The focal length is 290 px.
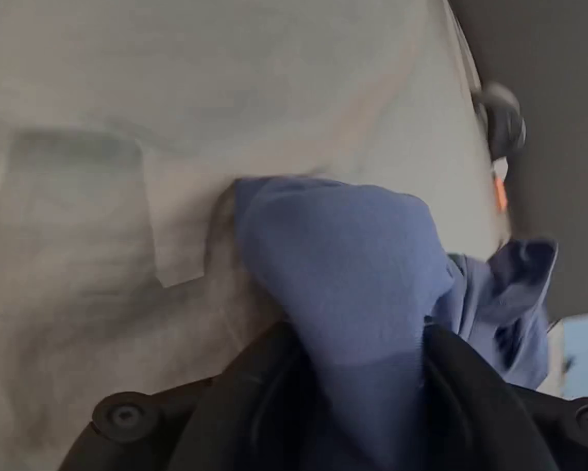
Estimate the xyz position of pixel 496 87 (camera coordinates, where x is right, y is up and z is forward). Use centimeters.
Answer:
(38.6, 27.8, 42.0)

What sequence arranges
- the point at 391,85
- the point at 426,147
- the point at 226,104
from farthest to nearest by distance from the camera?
the point at 426,147, the point at 391,85, the point at 226,104

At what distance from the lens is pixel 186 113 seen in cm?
9.4

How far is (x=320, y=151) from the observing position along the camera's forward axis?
0.137m

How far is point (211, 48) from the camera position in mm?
101

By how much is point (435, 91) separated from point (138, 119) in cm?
30.1

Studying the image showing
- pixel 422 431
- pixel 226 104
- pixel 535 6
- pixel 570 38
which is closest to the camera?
pixel 422 431

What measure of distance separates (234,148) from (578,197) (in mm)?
692

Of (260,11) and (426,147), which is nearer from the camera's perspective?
(260,11)

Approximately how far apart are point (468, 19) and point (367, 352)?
948 millimetres

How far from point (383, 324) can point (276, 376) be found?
32 millimetres

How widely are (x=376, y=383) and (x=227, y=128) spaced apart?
0.323 feet

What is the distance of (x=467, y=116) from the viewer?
14.01 inches

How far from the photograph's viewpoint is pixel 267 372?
0.243 ft

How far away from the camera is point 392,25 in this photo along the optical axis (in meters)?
0.220

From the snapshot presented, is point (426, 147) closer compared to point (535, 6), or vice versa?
point (426, 147)

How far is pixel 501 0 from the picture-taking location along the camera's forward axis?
48.2cm

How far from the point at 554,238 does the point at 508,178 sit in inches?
7.13

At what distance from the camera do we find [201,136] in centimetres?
9.7

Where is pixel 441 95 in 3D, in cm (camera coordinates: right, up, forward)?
(16.9, 16.2, 28.3)

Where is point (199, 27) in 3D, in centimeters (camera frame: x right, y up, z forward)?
(-4.4, 8.0, 9.7)

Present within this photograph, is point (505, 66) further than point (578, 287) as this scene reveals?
Yes

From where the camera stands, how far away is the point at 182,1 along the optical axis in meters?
0.091
